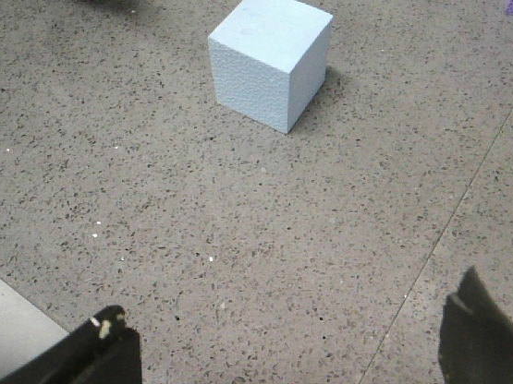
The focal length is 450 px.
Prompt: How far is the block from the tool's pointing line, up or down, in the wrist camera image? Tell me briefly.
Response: Roughly 6.7 cm up.

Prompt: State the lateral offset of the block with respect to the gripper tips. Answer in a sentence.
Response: It's 0.7 cm left.

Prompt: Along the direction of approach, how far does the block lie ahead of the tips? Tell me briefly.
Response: Roughly 19.8 cm.

